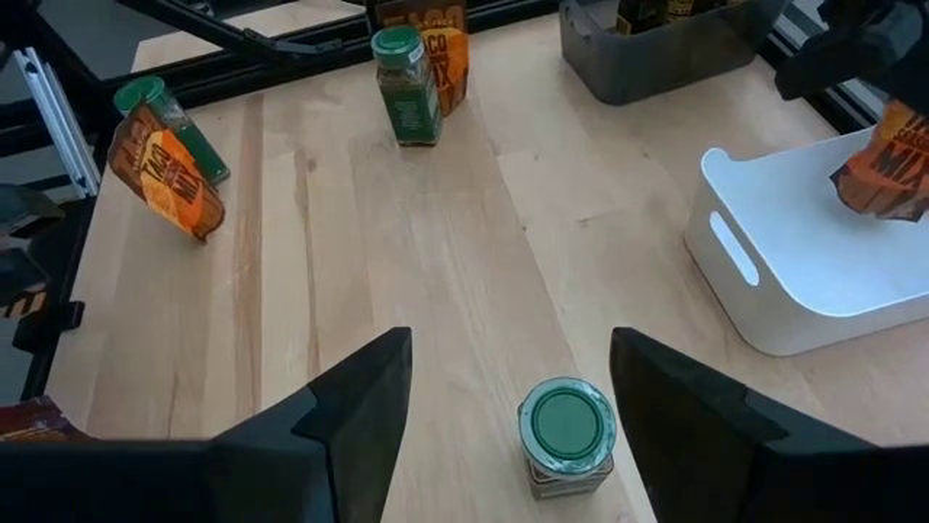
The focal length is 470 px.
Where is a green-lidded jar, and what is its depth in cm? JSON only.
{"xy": [404, 71], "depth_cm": 40.5}
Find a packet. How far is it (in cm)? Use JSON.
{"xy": [150, 159], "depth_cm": 39.1}
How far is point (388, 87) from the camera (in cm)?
41.7
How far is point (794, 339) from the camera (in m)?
0.293
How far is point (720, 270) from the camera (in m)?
0.332
